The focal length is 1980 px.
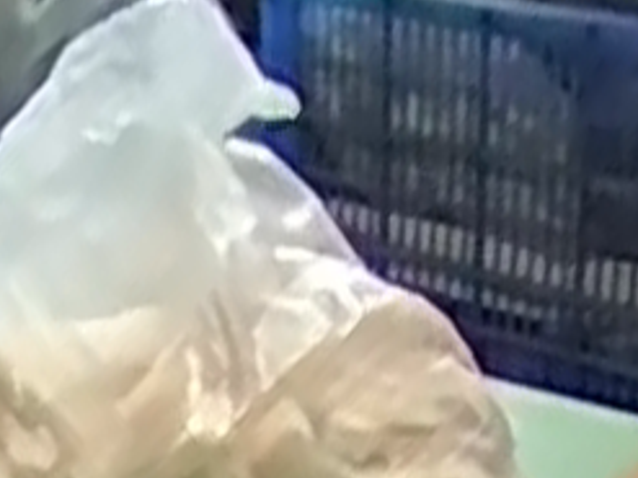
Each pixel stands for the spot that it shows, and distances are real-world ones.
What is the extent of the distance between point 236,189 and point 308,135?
2.906 feet

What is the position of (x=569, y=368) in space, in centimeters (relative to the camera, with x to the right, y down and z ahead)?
(22.6, 11.7, 179.8)

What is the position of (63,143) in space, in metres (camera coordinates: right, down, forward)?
(-0.118, -0.044, 0.918)

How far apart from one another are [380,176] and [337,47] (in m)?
0.125

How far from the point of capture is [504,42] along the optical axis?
67.48 inches

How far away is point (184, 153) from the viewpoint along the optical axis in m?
0.951

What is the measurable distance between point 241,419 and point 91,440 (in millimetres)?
66

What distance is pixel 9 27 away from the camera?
6.660ft

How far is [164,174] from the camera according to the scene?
95.2 centimetres

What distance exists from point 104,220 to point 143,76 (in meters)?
0.071

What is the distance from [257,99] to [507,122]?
793 millimetres

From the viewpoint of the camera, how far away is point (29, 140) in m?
0.930

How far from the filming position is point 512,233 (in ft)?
5.853

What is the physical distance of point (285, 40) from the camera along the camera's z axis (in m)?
1.851

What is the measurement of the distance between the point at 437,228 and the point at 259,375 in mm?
976

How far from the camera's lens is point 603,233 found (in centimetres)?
172.5

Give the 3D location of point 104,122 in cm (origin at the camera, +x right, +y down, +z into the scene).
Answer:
(-9.9, -5.3, 91.3)

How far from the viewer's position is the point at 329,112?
184.8 centimetres
